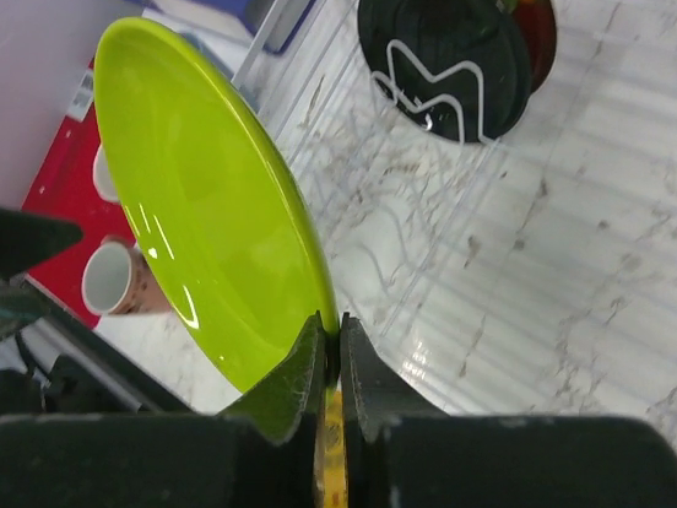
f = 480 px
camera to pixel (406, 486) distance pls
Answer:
approximately 31 mm
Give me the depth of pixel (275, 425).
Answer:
approximately 70 mm
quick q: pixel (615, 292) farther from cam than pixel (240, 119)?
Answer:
yes
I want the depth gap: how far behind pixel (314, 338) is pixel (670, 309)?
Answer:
approximately 199 mm
